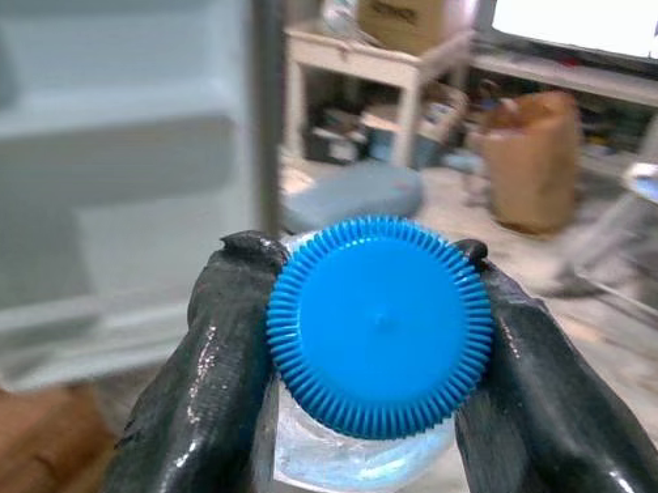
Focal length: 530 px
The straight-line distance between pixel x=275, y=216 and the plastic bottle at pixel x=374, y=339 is 61cm.
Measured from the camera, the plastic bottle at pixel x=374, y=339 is 7cm away.
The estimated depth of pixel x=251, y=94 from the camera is 54cm.
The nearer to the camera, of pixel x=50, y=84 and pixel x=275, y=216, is pixel x=50, y=84.
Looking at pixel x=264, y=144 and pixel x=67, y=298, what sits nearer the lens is pixel x=264, y=144.
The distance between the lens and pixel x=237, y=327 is 7cm.
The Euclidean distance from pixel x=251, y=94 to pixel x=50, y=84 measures 21cm.
